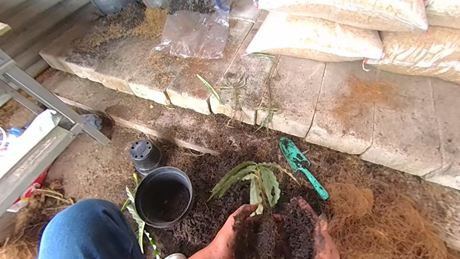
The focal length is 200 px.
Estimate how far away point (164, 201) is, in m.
0.614
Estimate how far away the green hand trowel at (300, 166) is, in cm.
74.7
